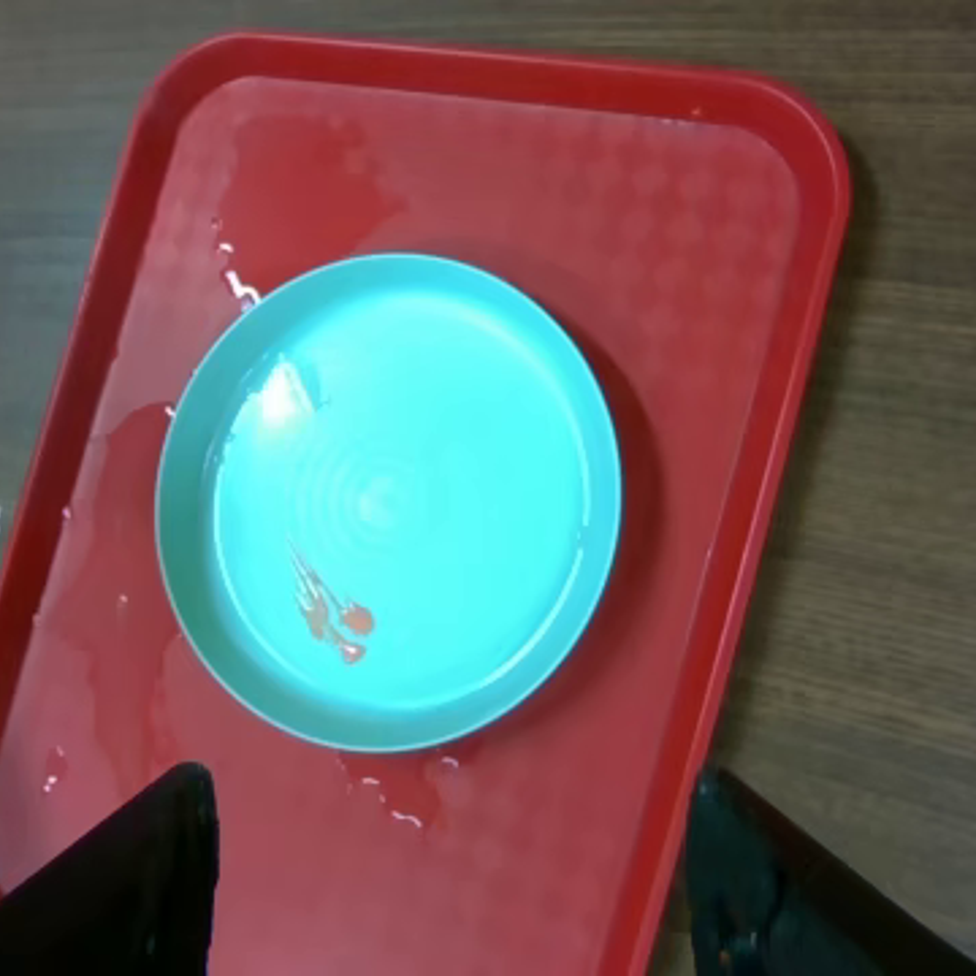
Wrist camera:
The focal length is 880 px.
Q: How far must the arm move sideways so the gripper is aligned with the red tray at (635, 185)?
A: right by 0.067 m
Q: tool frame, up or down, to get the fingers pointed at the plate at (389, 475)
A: down
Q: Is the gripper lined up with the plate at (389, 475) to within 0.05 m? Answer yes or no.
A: no
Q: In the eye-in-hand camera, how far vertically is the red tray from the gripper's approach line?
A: up by 0.037 m
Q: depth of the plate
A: 0.343 m
